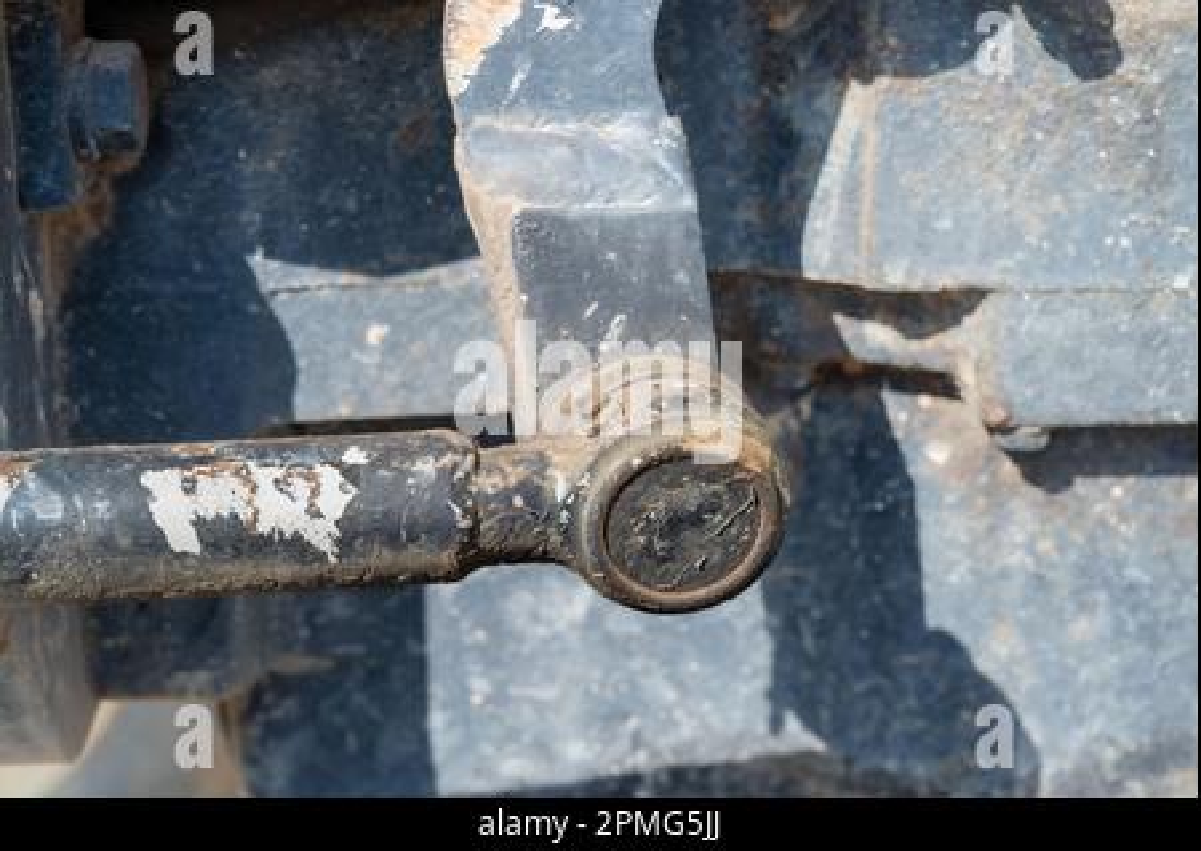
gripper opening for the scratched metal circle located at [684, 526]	4 centimeters
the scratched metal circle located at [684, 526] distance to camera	75 centimeters
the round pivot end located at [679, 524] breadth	5 centimeters
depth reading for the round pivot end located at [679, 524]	74 centimeters
